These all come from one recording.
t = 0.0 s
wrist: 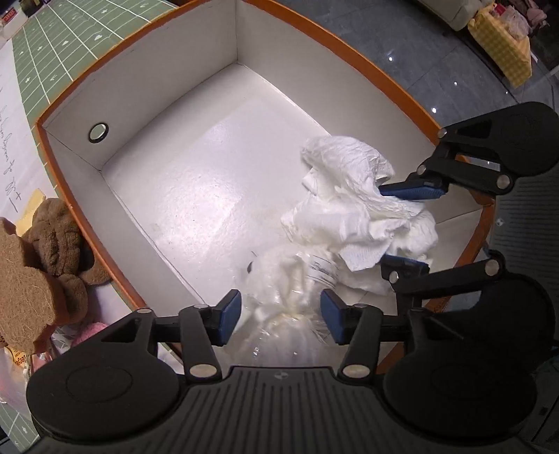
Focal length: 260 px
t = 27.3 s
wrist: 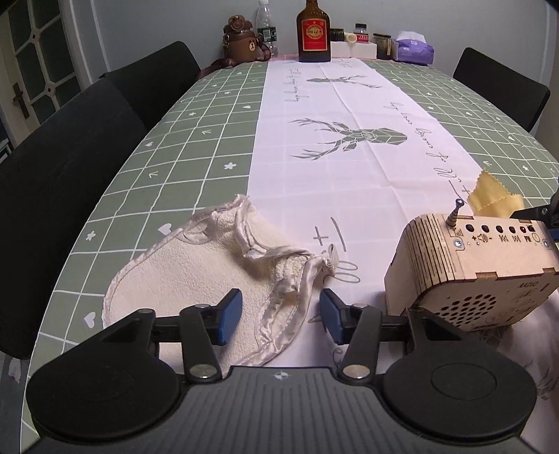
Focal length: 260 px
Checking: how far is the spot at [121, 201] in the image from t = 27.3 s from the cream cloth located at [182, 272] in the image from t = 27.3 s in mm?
154
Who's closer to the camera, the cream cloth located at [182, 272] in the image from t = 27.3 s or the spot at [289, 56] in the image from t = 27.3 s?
cream cloth located at [182, 272] in the image from t = 27.3 s
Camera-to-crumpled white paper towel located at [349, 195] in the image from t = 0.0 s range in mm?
169
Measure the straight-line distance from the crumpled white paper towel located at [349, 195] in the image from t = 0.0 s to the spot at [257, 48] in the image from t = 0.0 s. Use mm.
201
